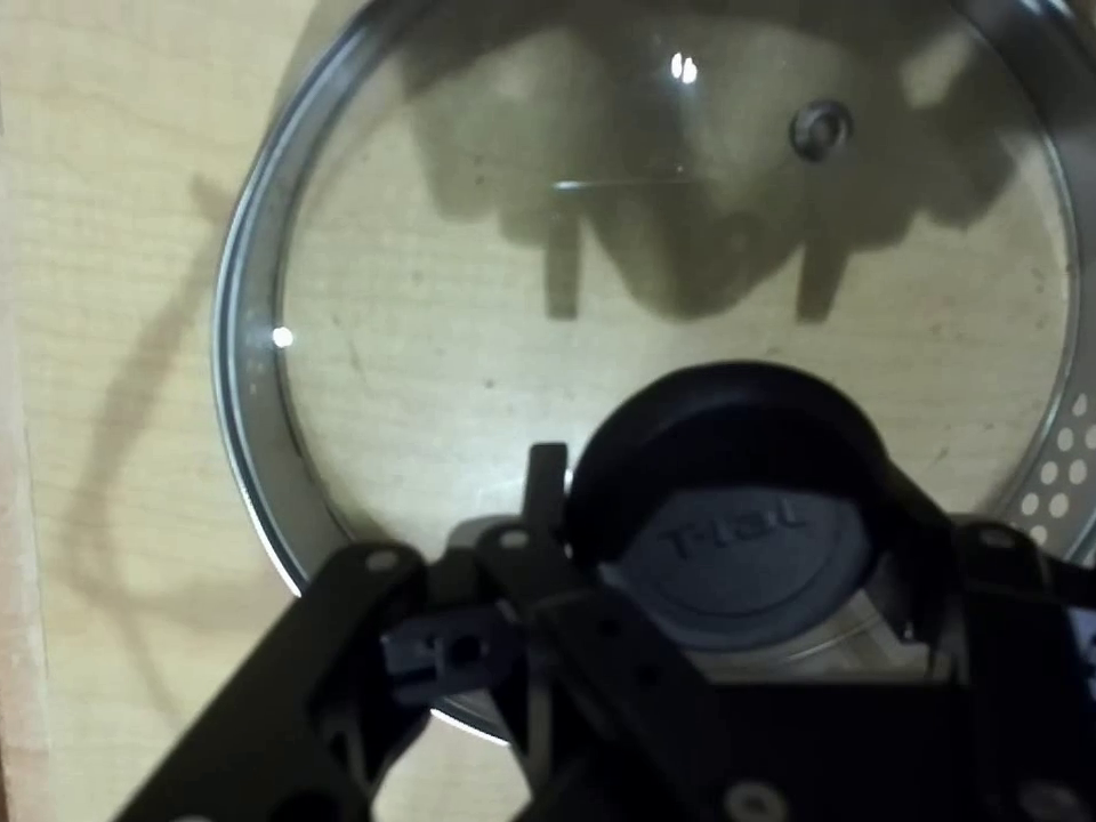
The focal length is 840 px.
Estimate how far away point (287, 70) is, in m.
0.184
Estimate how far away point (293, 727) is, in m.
0.086
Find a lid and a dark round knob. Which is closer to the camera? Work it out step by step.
Lid: pixel (663, 331), depth ≈ 20.6 cm
Dark round knob: pixel (743, 559), depth ≈ 13.2 cm
Compare the depths: 13.2 < 20.6
Closer: dark round knob
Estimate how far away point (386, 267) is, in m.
0.201
